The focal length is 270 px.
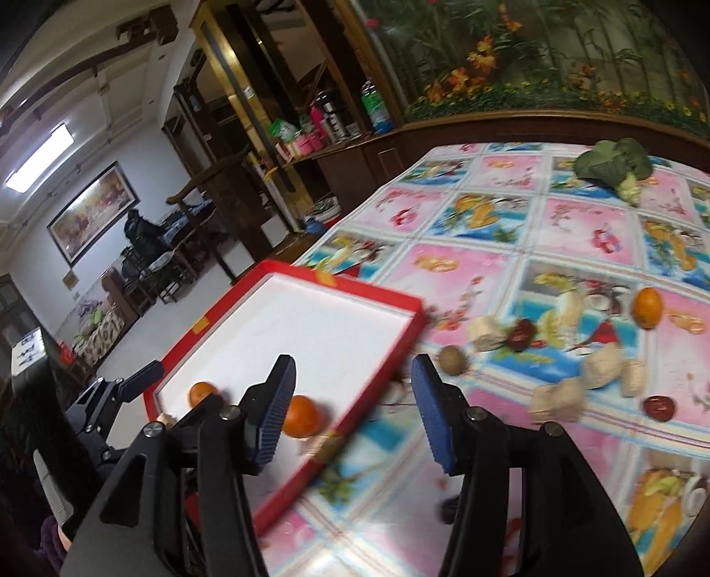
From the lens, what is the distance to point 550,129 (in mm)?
744

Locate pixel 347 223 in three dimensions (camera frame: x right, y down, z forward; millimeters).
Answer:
(-8, -114, 437)

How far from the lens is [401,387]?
0.198 meters

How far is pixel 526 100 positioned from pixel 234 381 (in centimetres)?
138.9

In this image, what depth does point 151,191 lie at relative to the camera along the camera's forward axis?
11.854ft

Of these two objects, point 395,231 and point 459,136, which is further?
point 459,136

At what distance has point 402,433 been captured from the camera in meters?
0.169

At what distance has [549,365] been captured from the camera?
0.505 ft

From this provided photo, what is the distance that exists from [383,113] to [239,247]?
2.603 m

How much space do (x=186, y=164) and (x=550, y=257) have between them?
17.161ft

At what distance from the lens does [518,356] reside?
17.3cm

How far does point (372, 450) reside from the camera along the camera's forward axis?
6.59 inches

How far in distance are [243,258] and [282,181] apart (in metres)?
1.185

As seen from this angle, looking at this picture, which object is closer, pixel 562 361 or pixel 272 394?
pixel 272 394

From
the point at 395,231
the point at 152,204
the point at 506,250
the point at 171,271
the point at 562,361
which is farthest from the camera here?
the point at 152,204

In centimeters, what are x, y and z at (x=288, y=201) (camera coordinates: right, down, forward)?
(-54.3, -78.6, 221.3)

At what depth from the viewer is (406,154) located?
134.5cm

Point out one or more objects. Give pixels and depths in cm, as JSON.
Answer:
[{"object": "desk", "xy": [572, 218], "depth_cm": 24.4}]
